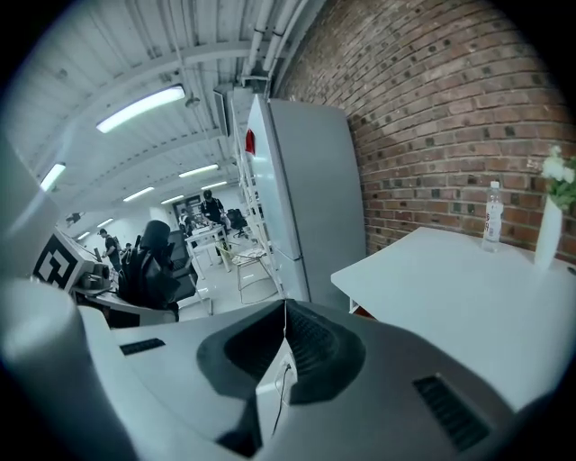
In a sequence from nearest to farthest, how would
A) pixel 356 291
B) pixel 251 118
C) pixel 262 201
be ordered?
pixel 356 291 → pixel 251 118 → pixel 262 201

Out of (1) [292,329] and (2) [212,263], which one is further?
(2) [212,263]

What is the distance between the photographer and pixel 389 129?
495 millimetres

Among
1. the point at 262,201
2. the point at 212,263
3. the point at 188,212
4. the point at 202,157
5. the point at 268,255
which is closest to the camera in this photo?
the point at 262,201

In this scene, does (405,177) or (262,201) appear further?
(262,201)

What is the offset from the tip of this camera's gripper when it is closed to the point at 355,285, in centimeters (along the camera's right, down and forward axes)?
(18.1, 7.8, 20.1)

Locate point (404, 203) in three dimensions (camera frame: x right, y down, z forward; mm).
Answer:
(612, -160, 568)

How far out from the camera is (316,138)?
0.595 meters

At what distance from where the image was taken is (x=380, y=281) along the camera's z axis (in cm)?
29.5

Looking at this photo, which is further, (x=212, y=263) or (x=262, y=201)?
(x=212, y=263)

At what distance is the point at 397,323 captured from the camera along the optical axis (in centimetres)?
17.5

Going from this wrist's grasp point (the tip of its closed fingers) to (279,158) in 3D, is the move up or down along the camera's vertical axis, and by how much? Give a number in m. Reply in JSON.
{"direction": "up", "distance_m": 0.388}

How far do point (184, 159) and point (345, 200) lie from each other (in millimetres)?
4170

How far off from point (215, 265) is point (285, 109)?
275.7 cm

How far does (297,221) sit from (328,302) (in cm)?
56.3

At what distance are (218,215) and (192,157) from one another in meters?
2.055

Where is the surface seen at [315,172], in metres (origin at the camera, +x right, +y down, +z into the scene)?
(0.140, -0.300, 0.622)

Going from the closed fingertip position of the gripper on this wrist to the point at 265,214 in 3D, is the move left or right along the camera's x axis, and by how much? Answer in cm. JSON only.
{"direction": "left", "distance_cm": 15.0}

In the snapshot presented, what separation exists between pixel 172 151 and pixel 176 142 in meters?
0.529

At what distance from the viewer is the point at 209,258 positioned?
2803 millimetres

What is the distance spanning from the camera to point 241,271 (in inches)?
80.10

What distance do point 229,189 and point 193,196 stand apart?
1.107 meters

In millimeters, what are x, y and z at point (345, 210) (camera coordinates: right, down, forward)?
(329, -133, 725)

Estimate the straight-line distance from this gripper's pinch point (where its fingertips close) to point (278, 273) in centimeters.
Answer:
111.1

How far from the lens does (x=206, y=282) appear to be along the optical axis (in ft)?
6.301

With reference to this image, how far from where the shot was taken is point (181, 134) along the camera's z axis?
1945 millimetres

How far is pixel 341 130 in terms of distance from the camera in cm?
64.2
